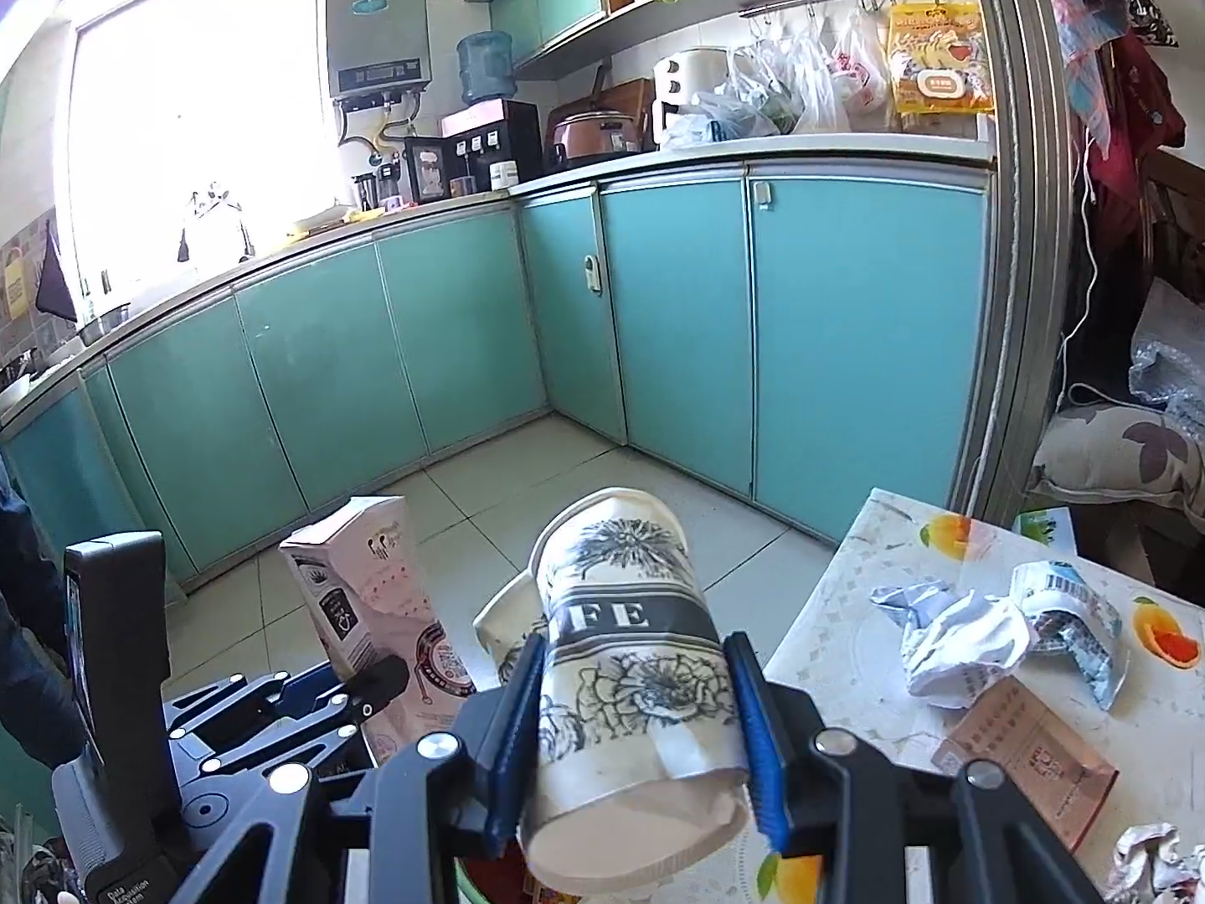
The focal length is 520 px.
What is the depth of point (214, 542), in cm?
107.4
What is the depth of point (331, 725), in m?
0.15
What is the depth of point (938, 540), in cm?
30.6
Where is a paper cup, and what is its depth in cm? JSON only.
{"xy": [643, 767], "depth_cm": 7.9}
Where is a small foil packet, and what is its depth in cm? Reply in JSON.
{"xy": [1071, 620], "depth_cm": 20.4}
